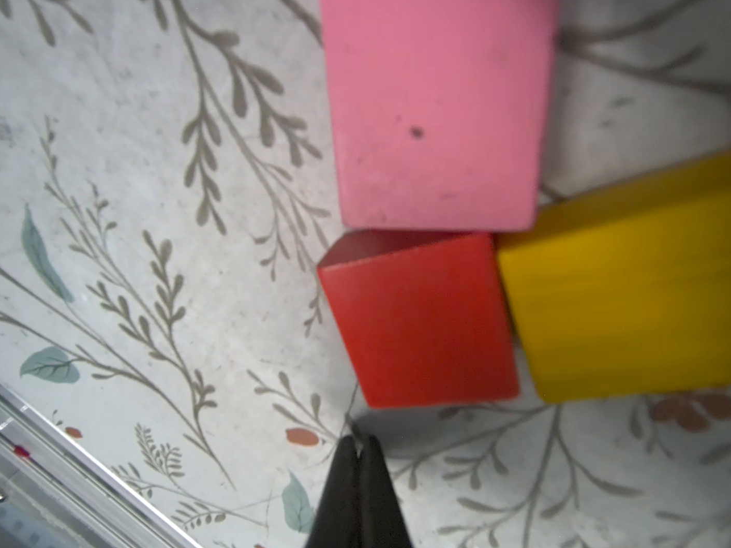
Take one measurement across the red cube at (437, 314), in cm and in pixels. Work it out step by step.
True size ≈ 2.9 cm
Edges: (339, 329), (504, 304)
Size in the image = √((504 - 339)² + (329 - 304)²) = 167 px
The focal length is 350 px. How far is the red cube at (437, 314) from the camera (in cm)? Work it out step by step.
Depth = focal length × true size / size in the image = 350 × 2.9 / 167 = 6.1 cm
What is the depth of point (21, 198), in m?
0.094
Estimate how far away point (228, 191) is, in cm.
7.6
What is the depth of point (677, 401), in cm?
6.8
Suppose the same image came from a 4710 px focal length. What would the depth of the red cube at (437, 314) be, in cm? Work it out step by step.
Depth = focal length × true size / size in the image = 4710 × 2.9 / 167 = 81.8 cm
